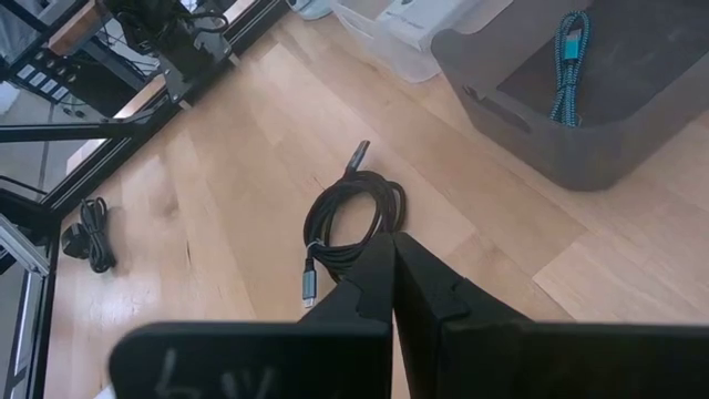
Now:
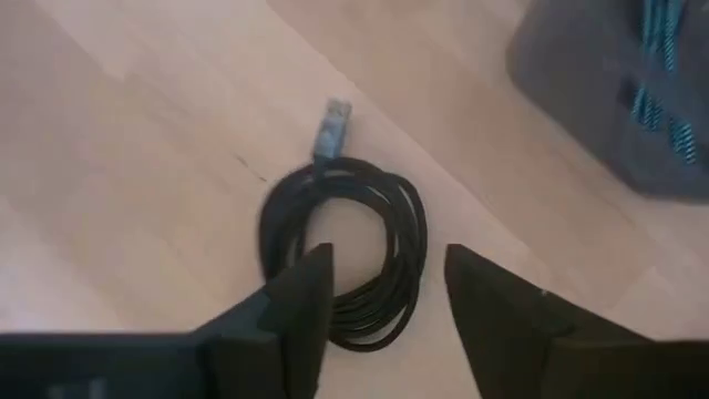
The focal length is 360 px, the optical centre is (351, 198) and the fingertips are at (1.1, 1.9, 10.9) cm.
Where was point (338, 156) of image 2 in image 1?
[360, 169]
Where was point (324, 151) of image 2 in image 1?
[350, 164]
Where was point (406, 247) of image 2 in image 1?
[385, 221]
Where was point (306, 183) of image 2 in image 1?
[339, 184]
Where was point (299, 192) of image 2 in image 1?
[335, 189]
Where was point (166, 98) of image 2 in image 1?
[290, 151]
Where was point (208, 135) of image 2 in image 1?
[303, 168]
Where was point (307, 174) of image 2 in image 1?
[340, 179]
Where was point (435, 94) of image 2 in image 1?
[423, 137]
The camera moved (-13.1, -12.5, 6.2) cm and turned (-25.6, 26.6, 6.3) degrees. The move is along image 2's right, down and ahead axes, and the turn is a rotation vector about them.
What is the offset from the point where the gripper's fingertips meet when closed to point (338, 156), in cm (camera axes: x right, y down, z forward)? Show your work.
Same point in image 1: (360, 169)
Lens distortion: small
Without the rotation = (360, 169) rotated by (25.6, -26.6, -6.3) degrees = (149, -20)
Shift in x = 149 − 338 = -189 px
Pixels from centre = 149 − 351 = -202 px
Depth = (focal length × move right − pixels from centre × move ahead) ÷ shift = (360 × (-13.1) − (-202) × 6.2) ÷ (-189) = (-4716 − (-1252.4)) ÷ (-189) = -3463.6 ÷ (-189) = 18.3 cm
Right of the camera = (x − centre x) × depth ÷ focal length = (338 − 351) × 18.3 ÷ 360 = -0.7 cm
Down from the camera = (y − centre y) × depth ÷ focal length = (156 − 198) × 18.3 ÷ 360 = -2.1 cm
Offset = (right, down, depth) − fingertips = (-0.7, -2.1, 18.3) − (1.1, 1.9, 10.9) = (-1.8, -4.0, 7.4) cm
Would closing now pinch that exact spot? no
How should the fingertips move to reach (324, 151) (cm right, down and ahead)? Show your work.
Same point in image 1: (350, 164)
Lens distortion: small
Without the rotation = (350, 164) rotated by (25.6, -26.6, -6.3) degrees = (133, -28)
Shift in x = 133 − 324 = -191 px
Pixels from centre = 133 − 351 = -218 px
Depth = (focal length × move right − pixels from centre × move ahead) ÷ shift = (360 × (-13.1) − (-218) × 6.2) ÷ (-191) = (-4716 − (-1351.6)) ÷ (-191) = -3364.4 ÷ (-191) = 17.6 cm
Right of the camera = (x − centre x) × depth ÷ focal length = (324 − 351) × 17.6 ÷ 360 = -1.3 cm
Down from the camera = (y − centre y) × depth ÷ focal length = (151 − 198) × 17.6 ÷ 360 = -2.3 cm
Offset = (right, down, depth) − fingertips = (-1.3, -2.3, 17.6) − (1.1, 1.9, 10.9) = (-2.4, -4.2, 6.7) cm
Would closing now pinch that exact spot? no
